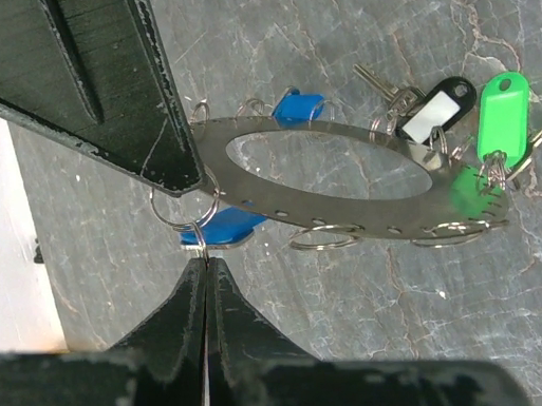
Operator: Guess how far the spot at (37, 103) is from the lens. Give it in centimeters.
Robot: 11.7
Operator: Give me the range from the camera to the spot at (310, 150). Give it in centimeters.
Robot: 32.2
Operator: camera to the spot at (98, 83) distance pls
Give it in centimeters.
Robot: 12.1
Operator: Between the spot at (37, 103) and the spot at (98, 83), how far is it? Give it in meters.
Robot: 0.017
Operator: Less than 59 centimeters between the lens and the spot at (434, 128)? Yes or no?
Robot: Yes.
